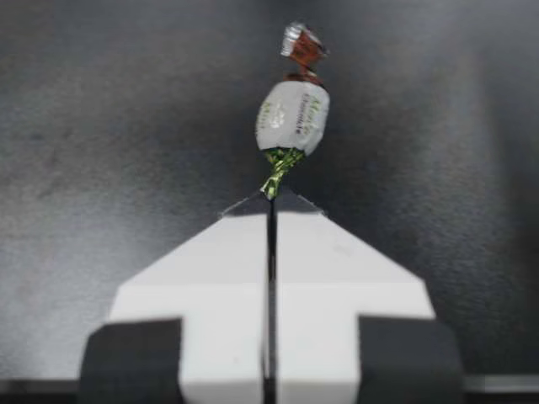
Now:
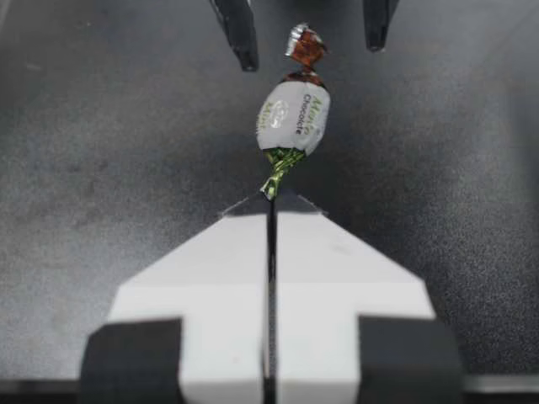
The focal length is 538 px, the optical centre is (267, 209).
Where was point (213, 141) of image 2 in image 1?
[180, 108]
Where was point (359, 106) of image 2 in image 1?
[328, 72]
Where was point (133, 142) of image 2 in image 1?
[97, 109]
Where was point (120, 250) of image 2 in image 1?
[86, 220]
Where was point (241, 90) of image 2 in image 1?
[208, 55]
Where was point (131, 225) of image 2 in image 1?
[97, 194]
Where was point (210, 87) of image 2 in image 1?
[177, 51]
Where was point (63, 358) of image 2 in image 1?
[31, 330]
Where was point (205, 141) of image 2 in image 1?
[171, 108]
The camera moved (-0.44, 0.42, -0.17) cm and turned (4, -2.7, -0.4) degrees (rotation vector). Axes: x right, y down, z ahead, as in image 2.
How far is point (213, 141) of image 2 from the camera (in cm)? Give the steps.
In image 1: (180, 108)
Lens distortion: small
Without the rotation = (180, 108) rotated by (-4, 2.7, 0.4) degrees = (207, 146)
Parallax in x = 207 − 213 = -6 px, too small to triangulate
Depth by eye ≈ 42.4 cm
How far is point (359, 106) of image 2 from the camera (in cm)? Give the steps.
In image 1: (328, 72)
Lens distortion: small
Without the rotation = (328, 72) rotated by (-4, 2.7, 0.4) degrees = (354, 111)
Parallax in x = 354 − 359 = -5 px, too small to triangulate
Depth by eye ≈ 42.0 cm
